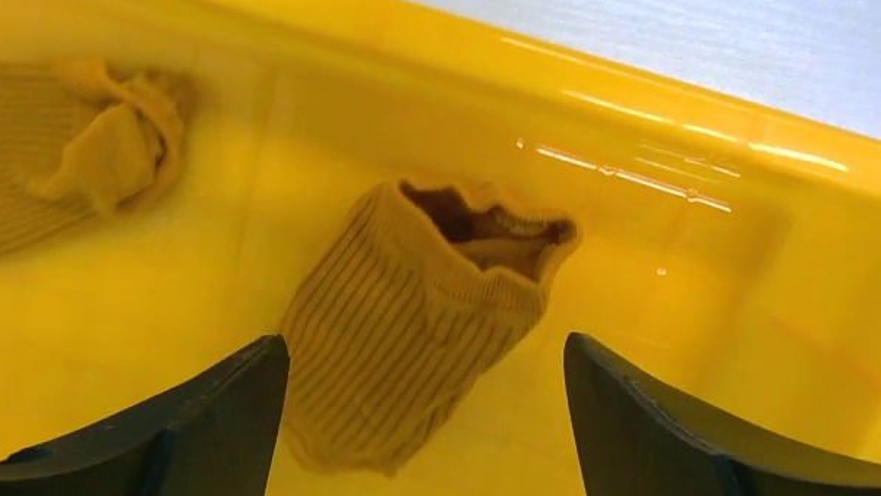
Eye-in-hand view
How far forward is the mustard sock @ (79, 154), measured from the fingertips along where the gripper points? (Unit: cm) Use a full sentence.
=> Projected onto the approach axis, the distance from the fingertips to the mustard sock @ (79, 154) comes to 5.2 cm.
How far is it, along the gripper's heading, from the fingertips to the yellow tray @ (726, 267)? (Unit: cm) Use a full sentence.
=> The approach depth from the fingertips to the yellow tray @ (726, 267) is about 4.1 cm.
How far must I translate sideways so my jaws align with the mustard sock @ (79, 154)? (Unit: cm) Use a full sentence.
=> Seen from the wrist camera, the mustard sock @ (79, 154) is offset from the fingertips by 10.1 cm to the left.
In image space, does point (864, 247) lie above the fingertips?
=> Yes.
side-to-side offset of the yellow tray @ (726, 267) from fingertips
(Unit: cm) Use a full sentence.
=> The lateral move that lines the hand up with the yellow tray @ (726, 267) is 9.8 cm to the right.
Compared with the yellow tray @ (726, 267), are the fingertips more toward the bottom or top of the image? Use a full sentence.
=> The fingertips are closer to the bottom edge than the yellow tray @ (726, 267).
